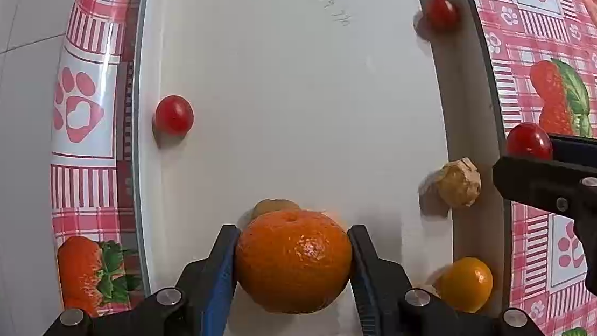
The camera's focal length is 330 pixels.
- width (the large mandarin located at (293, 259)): 1.5 in
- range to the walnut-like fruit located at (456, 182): 7.1 in
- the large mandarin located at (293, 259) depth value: 3.8 in
